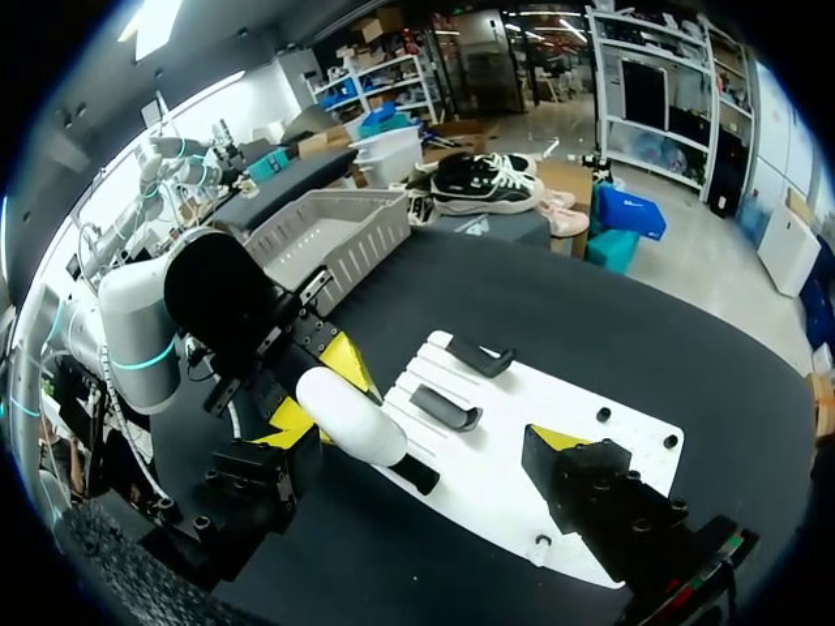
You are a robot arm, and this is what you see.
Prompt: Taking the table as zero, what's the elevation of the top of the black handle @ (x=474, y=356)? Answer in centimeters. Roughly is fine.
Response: Around 4 cm

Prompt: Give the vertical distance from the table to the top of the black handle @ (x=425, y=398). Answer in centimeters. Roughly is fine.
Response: Around 4 cm

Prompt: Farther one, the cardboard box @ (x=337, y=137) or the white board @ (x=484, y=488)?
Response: The cardboard box

